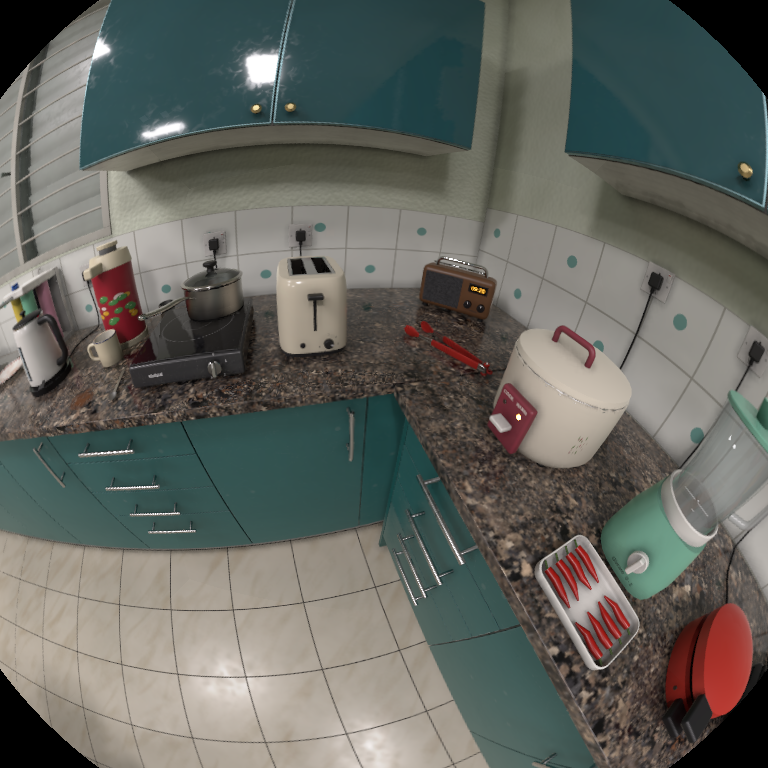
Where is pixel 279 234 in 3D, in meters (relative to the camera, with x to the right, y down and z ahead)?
(-0.366, -0.524, 0.871)

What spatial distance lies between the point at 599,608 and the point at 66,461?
1.241m

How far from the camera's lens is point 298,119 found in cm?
45.7

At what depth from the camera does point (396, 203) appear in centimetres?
93.1

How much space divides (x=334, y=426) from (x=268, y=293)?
61.8 centimetres

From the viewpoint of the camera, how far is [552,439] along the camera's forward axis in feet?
1.317

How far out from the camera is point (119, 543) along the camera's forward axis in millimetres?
718

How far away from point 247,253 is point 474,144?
98.5 cm

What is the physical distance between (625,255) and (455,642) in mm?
1122

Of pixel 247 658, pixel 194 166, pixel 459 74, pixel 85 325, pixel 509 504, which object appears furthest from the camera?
pixel 85 325

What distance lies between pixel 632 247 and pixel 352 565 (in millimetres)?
1512

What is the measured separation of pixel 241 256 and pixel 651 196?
124.2cm

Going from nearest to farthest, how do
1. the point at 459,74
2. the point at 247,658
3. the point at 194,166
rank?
the point at 459,74
the point at 194,166
the point at 247,658

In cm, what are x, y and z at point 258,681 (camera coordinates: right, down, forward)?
(-46.7, 110.7, 58.2)

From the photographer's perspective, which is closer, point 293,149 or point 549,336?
point 549,336

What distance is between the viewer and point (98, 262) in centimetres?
45.7

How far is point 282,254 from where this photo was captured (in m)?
0.919

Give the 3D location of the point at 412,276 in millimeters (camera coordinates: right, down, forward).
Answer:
(119, -448, 1141)

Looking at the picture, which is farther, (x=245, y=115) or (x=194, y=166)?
(x=194, y=166)

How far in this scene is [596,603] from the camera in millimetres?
240

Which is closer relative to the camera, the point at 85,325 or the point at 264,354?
the point at 264,354

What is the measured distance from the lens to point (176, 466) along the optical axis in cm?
60.0

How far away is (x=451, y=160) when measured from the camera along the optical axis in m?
0.867
